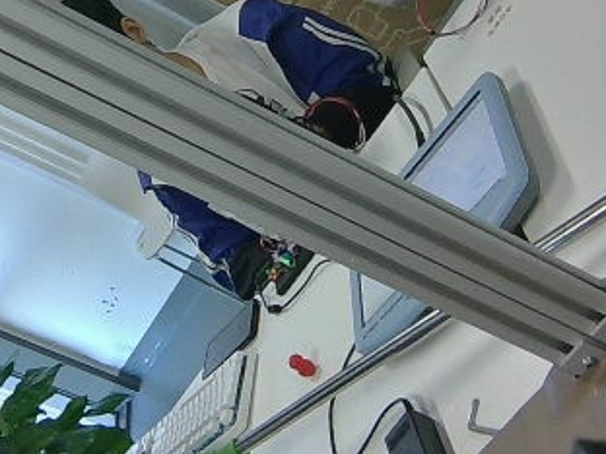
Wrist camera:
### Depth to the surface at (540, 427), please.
26.3 in

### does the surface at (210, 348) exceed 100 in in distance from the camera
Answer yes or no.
No

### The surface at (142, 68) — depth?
19.4 in

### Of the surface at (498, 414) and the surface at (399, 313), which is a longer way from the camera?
The surface at (399, 313)

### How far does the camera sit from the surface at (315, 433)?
43.5 in

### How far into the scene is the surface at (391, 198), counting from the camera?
21.7 in

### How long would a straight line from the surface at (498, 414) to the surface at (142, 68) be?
19.5 in

